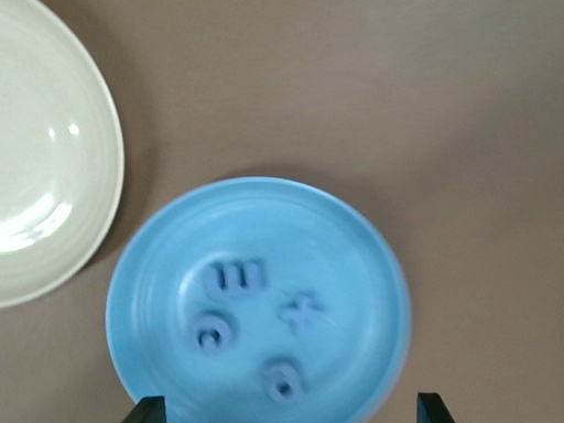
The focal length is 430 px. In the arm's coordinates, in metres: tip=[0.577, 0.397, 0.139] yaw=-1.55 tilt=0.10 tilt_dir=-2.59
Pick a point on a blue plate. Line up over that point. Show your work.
Blue plate: at (259, 305)
Spot straight below the gripper: (292, 291)
Gap right in the image ~ -0.024 m
Gap up in the image ~ -0.009 m
Image right, in the arm's axes = (cos(yaw), sin(yaw)) = (cos(-1.55), sin(-1.55)) = (0.021, -1.000)
Image up, in the arm's axes = (-sin(yaw), cos(yaw)) = (1.000, 0.021)
Move = gap right * image right + gap up * image up = -0.024 * (0.021, -1.000) + (-0.009) * (1.000, 0.021) = (-0.010, 0.024) m
Target = tip + move = (0.577, 0.397) + (-0.010, 0.024) = (0.567, 0.421) m
Length of the move = sqrt((-0.010)**2 + 0.024**2) = 0.026 m
Lined up to begin with (within 0.02 m)? 0.026 >= 0.02, so no
